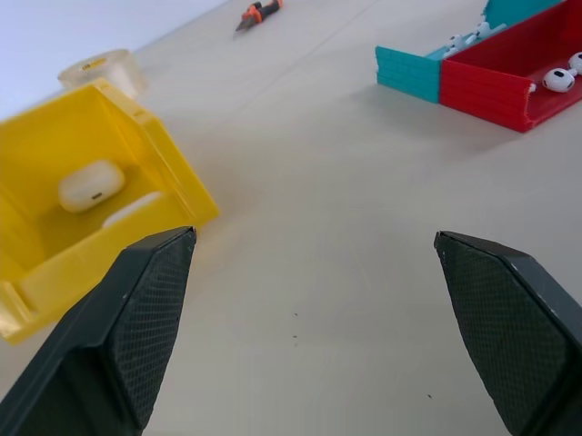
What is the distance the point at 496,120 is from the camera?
259 mm

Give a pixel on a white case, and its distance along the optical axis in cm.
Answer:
(91, 184), 28.7 cm

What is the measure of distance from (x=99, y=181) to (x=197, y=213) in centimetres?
11.1

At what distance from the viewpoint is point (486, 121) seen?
0.27 m

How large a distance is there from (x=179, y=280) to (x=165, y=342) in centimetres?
1.5

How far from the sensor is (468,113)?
27.8 cm

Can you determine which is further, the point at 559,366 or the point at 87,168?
the point at 87,168

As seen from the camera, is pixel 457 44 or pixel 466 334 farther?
pixel 457 44

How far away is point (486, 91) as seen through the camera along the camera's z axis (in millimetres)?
251

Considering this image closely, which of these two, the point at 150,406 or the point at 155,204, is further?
the point at 155,204

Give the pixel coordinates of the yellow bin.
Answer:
(172, 173)

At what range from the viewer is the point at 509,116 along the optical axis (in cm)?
24.7

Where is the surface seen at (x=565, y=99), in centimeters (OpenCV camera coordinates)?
(19.8, -8.7, 25.5)

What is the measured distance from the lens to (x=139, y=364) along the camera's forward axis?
65 mm

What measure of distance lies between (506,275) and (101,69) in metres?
0.55

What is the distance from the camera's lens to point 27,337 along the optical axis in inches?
8.40

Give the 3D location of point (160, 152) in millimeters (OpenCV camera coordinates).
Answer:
(-82, -43, 225)

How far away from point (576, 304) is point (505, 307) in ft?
0.04

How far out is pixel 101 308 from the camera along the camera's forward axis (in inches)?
2.38
